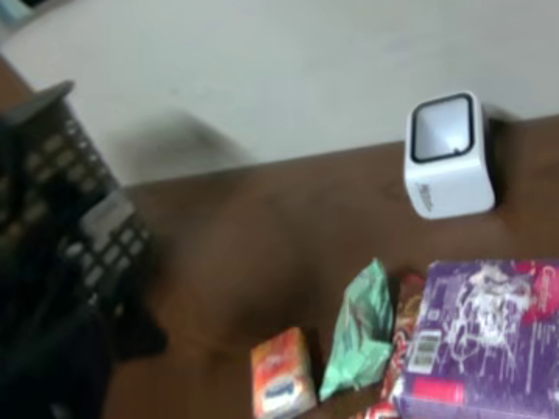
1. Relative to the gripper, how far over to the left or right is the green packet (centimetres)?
0.7 cm to the right
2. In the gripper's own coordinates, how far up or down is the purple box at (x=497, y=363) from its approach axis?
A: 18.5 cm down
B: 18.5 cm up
A: 18.5 cm down
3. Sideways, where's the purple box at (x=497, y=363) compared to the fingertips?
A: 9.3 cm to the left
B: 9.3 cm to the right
B: 9.3 cm to the right
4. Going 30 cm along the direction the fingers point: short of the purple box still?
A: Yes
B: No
B: No
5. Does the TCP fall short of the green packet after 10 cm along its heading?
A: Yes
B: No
A: Yes
